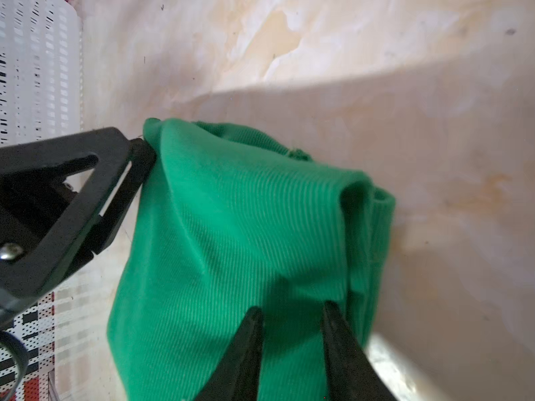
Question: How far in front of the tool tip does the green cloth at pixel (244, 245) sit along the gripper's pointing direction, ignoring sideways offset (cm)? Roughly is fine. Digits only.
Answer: 2

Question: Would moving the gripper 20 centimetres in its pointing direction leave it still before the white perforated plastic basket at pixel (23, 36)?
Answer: Yes.

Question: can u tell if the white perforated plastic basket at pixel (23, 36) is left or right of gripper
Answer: left

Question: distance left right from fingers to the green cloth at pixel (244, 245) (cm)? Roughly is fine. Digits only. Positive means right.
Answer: -2

